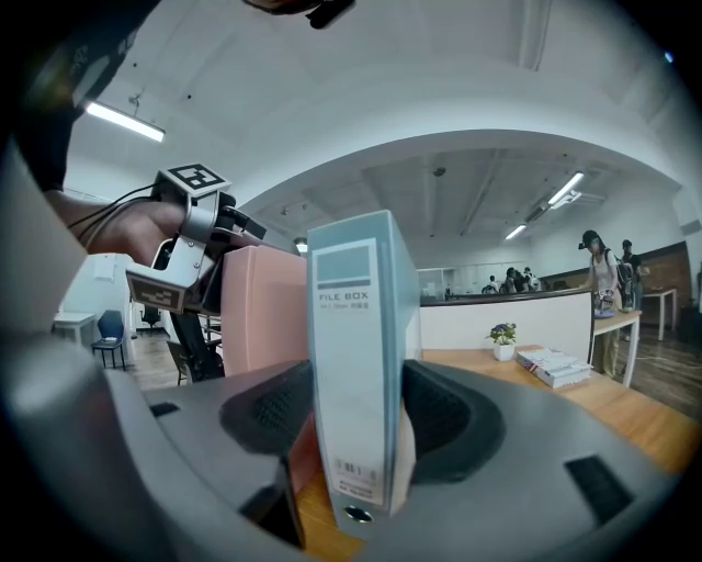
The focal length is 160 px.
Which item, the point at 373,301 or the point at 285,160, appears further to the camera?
the point at 285,160

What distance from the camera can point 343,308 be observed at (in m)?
0.087

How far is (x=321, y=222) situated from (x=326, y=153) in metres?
3.553

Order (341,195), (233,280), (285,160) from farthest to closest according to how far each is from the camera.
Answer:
(341,195) → (285,160) → (233,280)

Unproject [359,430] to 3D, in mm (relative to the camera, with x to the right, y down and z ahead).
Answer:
(0, 90, 77)

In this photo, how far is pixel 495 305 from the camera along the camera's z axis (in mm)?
668

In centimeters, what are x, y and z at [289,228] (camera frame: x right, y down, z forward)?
(-217.5, -154.9, 482.2)

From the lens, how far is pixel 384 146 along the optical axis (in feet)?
3.456

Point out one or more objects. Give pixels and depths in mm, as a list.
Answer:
- blue file box [353,363]: 83 mm

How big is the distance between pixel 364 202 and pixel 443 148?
3247 millimetres

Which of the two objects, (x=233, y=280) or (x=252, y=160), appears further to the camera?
(x=252, y=160)

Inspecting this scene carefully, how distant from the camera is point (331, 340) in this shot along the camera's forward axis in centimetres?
8.8

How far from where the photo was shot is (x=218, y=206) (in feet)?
0.511

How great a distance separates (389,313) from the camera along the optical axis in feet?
0.264

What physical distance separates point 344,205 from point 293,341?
4.398 metres

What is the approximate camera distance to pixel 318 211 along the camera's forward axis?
13.335 feet

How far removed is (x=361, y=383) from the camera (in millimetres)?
80

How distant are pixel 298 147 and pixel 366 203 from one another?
287.7cm
